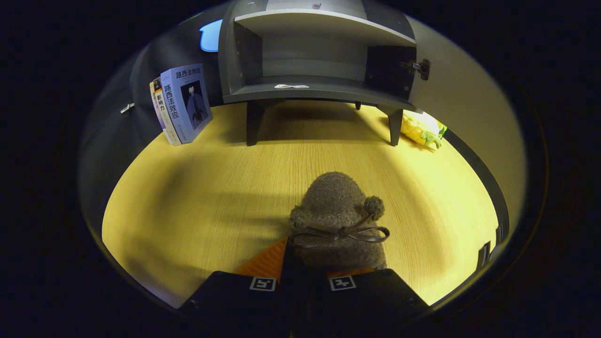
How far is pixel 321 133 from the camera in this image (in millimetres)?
339

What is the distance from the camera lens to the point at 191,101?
0.28 m

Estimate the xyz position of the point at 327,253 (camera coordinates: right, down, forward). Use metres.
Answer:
(0.017, 0.066, 0.100)

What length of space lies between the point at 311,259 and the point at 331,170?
0.18 metres

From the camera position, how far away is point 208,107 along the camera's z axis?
1.251 ft

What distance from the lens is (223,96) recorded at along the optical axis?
18.9 centimetres

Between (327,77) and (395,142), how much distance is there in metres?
0.29

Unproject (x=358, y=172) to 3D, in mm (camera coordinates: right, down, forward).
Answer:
(93, -5, 255)

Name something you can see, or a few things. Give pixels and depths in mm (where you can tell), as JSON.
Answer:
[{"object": "small white scrap", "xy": [287, 86], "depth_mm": 214}, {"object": "grey shoe cabinet", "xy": [319, 89], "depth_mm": 202}, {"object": "dark hinge", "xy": [420, 67]}, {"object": "fuzzy grey-brown slipper-like shoe", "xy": [335, 211]}, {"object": "dark thin ribbon bow", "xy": [342, 233]}]

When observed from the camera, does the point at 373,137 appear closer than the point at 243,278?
No

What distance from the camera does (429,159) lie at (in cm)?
30.3

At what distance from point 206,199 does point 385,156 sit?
0.35 meters

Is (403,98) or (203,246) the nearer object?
(203,246)

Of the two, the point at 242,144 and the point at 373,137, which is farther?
the point at 373,137

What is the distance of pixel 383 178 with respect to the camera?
24.9 centimetres

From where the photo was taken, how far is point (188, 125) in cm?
29.5

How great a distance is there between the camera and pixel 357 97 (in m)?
0.21

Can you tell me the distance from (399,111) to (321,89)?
0.611ft
